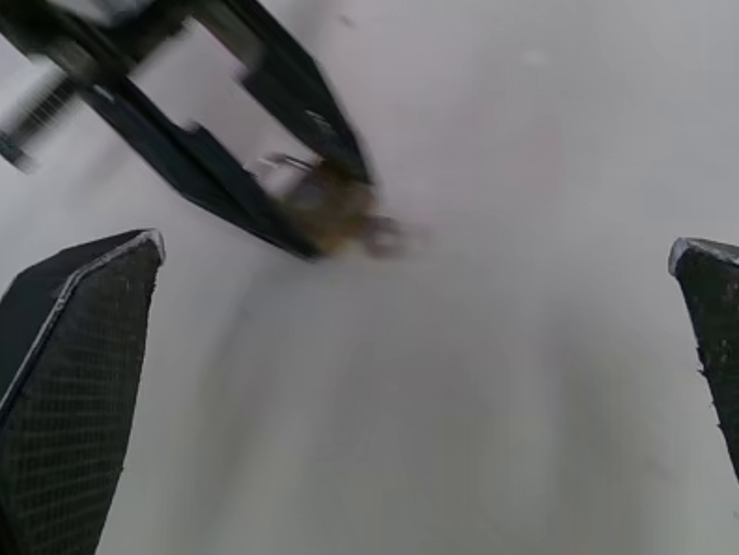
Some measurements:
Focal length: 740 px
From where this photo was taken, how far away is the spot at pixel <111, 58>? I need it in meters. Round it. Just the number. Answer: 0.17
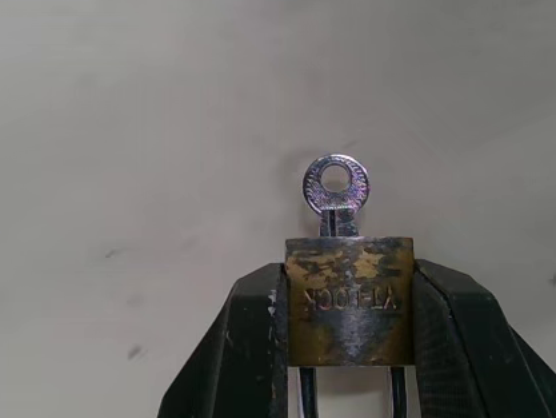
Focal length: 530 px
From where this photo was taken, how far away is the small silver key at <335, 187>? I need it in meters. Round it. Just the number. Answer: 0.11
